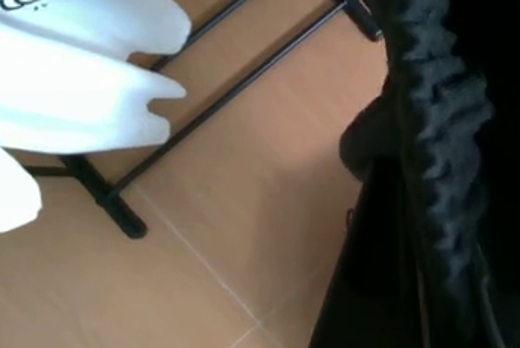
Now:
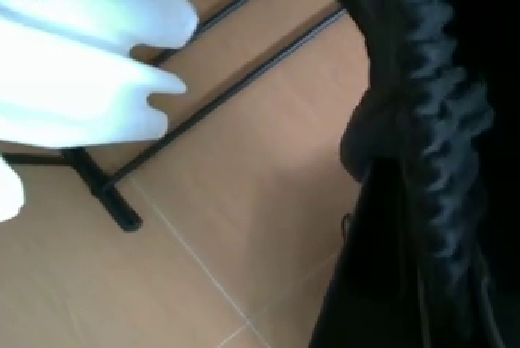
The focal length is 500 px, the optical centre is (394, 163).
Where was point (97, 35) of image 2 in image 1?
[95, 42]
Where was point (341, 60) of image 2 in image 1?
[336, 59]
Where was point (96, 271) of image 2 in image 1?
[104, 280]
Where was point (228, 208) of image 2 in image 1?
[232, 211]
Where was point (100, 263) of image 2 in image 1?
[108, 272]
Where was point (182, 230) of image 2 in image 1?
[188, 234]
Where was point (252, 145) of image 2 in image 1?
[252, 146]
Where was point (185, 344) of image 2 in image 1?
[197, 347]
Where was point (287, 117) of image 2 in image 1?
[285, 118]
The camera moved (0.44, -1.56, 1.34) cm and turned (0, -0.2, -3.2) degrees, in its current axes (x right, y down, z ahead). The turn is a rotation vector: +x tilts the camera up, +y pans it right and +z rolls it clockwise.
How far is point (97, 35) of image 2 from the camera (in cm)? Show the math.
Same point in image 1: (95, 42)
Lens distortion: small
With the camera's turn undone = (95, 42) rotated by (0, 0.2, 3.2) degrees = (105, 26)
Disparity in y = 26 − 35 = -9 px, too small to triangulate
Estimated depth ≈ 68.2 cm
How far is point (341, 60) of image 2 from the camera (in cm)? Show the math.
Same point in image 1: (336, 59)
Lens distortion: small
With the camera's turn undone = (336, 59) rotated by (0, 0.2, 3.2) degrees = (344, 56)
Disparity in y = 56 − 60 = -4 px, too small to triangulate
Estimated depth ≈ 122.7 cm
